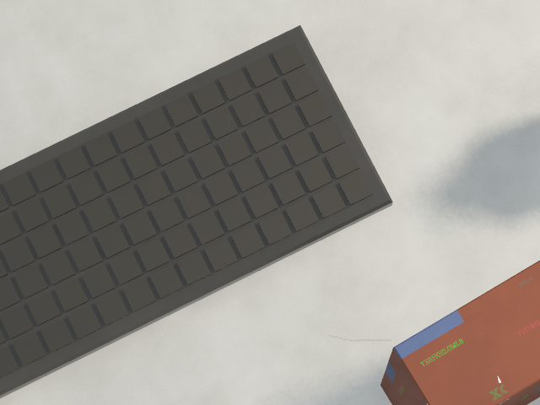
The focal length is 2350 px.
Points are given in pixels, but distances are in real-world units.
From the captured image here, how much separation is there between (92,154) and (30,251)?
73mm

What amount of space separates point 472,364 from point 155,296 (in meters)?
0.246

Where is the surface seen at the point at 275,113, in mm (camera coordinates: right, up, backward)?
(3, 57, -1496)

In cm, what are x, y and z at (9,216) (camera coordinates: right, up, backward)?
(-16.4, -0.9, -148.0)

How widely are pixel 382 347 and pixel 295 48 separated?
0.198 m

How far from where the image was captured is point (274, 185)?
148.3cm

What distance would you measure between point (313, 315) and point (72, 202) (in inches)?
6.60

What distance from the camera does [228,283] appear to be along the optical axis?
1.476 m

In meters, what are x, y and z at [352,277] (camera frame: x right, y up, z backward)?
(0.052, -0.047, -1.488)

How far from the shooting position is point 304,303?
4.872ft

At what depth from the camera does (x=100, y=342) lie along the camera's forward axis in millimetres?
1466

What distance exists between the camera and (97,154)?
4.881 ft

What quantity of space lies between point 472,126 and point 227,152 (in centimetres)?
15.9

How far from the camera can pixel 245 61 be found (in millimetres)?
1503

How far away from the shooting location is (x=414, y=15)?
60.00 inches

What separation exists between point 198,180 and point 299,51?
0.347ft

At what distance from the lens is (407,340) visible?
131.4 centimetres

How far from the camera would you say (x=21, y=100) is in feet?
4.963
